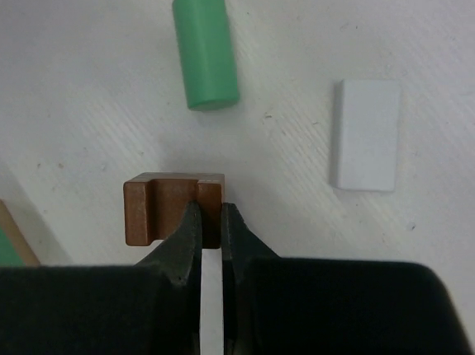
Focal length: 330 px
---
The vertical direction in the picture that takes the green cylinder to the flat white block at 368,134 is down.
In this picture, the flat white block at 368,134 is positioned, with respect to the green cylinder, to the right.
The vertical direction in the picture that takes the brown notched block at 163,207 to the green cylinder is up.
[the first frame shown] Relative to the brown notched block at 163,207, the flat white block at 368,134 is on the right in the image.
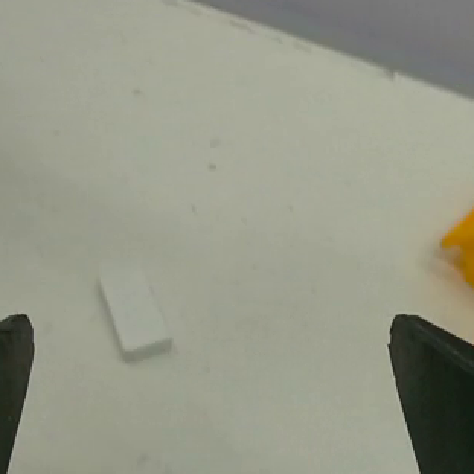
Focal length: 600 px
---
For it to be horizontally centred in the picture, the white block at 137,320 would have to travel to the right.
